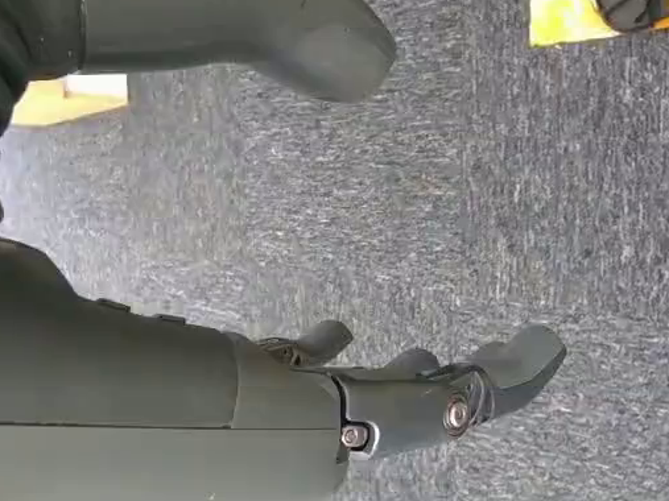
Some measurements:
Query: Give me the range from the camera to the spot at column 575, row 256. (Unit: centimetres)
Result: 57.3cm
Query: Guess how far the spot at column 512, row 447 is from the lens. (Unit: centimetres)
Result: 65.3cm
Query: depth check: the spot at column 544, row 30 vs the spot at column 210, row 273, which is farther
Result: the spot at column 210, row 273
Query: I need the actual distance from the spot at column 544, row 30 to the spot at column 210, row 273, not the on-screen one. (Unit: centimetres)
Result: 72.9cm
